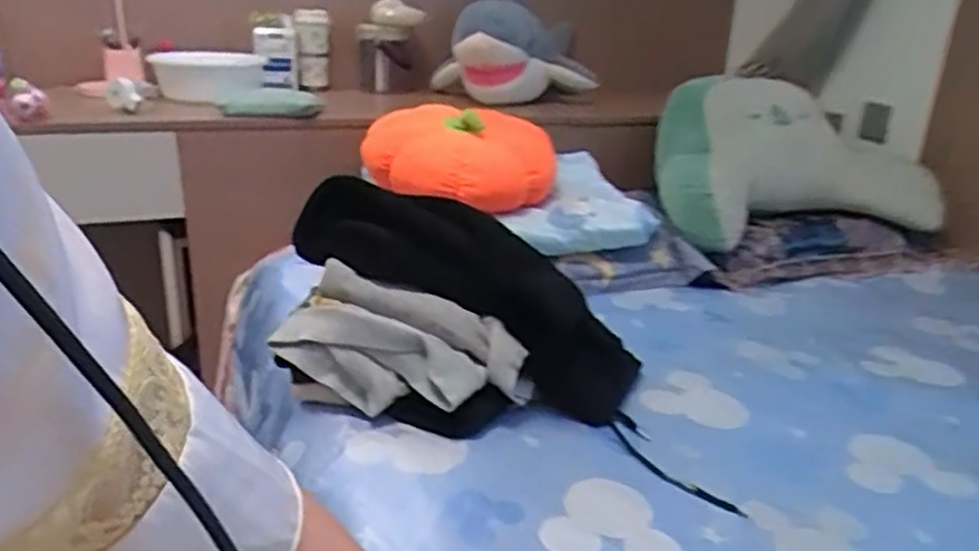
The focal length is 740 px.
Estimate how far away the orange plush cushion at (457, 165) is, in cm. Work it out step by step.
Edge pixels: (366, 134), (556, 176)
Physical size ≈ 34.5 cm
Apparent size = √((556 - 366)² + (176 - 134)²) = 195 px
Depth = focal length · physical size / apparent size = 740 · 34.5 / 195 = 130.9 cm
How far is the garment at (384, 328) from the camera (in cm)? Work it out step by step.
Edge pixels: (288, 316), (526, 402)
Physical size ≈ 30.1 cm
Apparent size = √((526 - 288)² + (402 - 316)²) = 253 px
Depth = focal length · physical size / apparent size = 740 · 30.1 / 253 = 88.0 cm
